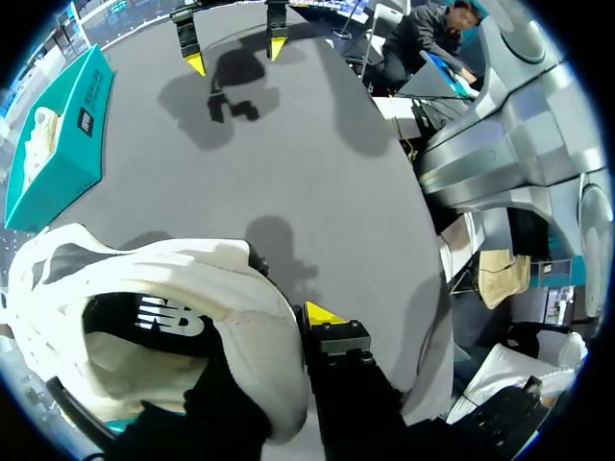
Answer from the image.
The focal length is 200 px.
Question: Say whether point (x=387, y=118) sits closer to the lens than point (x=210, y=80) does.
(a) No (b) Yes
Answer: a

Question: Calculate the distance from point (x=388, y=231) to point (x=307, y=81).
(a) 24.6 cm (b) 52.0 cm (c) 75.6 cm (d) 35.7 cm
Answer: d

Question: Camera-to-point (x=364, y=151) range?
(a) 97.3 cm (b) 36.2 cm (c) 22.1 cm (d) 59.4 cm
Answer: b

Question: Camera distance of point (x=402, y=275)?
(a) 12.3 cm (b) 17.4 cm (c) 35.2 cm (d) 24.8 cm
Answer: c

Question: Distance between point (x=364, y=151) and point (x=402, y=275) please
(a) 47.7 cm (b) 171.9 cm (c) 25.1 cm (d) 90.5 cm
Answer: c

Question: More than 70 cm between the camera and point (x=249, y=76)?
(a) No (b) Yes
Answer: a

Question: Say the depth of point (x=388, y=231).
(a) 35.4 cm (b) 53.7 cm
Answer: a

